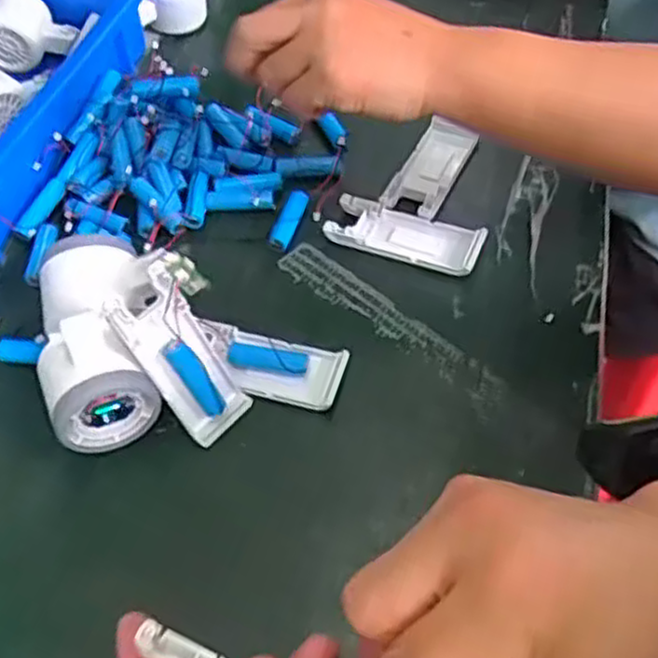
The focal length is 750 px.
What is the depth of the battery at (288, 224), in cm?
52.0
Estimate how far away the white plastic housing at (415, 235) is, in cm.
50.6
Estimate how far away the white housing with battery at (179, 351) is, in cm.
40.9
